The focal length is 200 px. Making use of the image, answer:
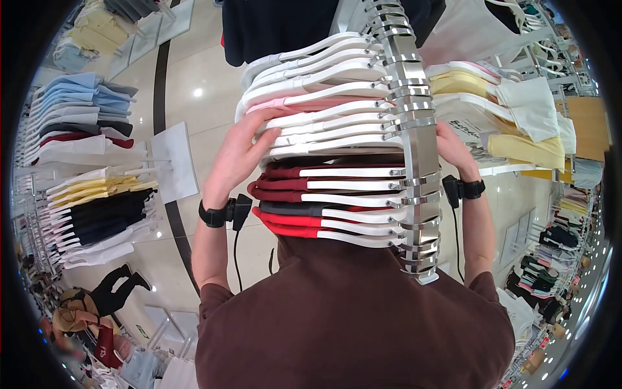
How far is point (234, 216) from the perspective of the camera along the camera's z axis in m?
0.346

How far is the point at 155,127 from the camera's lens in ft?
3.895

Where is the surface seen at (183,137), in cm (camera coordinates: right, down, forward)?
(-97.6, -44.6, 120.8)

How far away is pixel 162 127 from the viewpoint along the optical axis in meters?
1.179

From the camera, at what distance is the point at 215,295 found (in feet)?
0.967

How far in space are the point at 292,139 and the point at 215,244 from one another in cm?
23.7

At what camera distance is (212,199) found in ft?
0.977

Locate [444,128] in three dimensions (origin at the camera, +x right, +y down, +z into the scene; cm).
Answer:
(25.0, -13.2, 30.7)

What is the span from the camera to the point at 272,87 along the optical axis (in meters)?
0.294

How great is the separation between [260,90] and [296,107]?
74 millimetres

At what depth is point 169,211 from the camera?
135.1cm

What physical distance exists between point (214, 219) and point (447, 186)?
0.458 metres

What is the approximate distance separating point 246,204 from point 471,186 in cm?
43.8

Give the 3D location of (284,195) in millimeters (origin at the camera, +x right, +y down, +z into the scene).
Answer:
(-52, -3, 342)

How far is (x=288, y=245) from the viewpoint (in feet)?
1.683

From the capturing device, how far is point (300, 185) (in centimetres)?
32.8

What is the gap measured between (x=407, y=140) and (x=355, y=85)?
0.435ft
